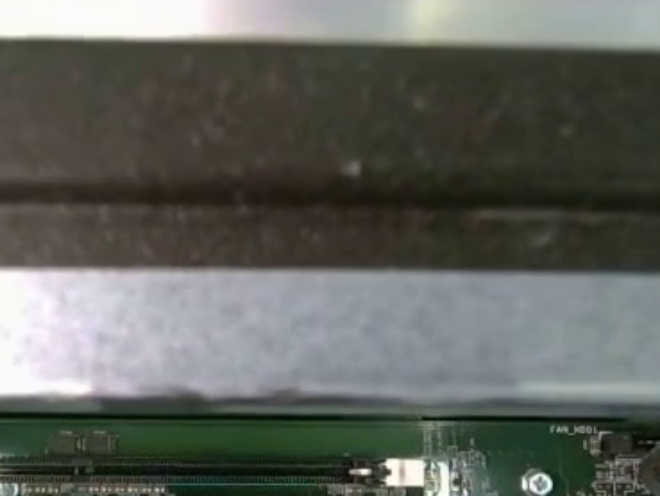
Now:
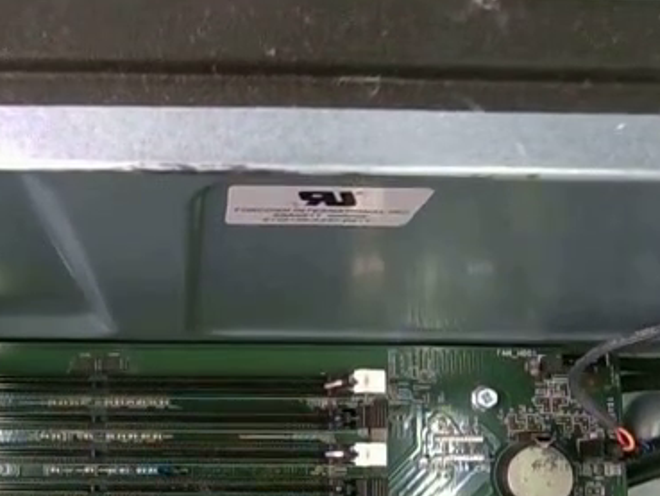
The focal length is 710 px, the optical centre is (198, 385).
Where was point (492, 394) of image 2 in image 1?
[546, 479]
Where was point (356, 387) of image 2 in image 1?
[389, 479]
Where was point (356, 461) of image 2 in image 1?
out of view
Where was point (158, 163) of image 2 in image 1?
[129, 382]
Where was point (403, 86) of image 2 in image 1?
[597, 228]
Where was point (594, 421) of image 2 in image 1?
out of view
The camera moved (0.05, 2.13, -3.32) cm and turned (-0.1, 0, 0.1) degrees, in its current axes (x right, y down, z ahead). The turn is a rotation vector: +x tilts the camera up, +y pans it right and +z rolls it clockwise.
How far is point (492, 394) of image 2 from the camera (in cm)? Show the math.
Match in image 1: (546, 479)
Lens distortion: small
Corrected for the turn = (546, 479) rotated by (0.1, 0, -0.1) degrees = (546, 477)
Disparity in y = 477 - 394 = 83 px
Pixels from centre = 477 - 385 = 92 px
Depth = (focal length * move down - pixels from centre * move ahead) / disparity = (710 * 2.13 - 92 * (-3.32)) / 83 = (1512.3 - (-305.44)) / 83 = 1817.74 / 83 = 21.9 cm
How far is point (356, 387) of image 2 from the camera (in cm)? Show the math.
Match in image 1: (389, 479)
Lens distortion: small
Corrected for the turn = (389, 479) rotated by (0.1, 0, -0.1) degrees = (389, 477)
Disparity in y = 477 - 387 = 90 px
Pixels from centre = 477 - 385 = 92 px
Depth = (focal length * move down - pixels from centre * move ahead) / disparity = (710 * 2.13 - 92 * (-3.32)) / 90 = (1512.3 - (-305.44)) / 90 = 1817.74 / 90 = 20.2 cm
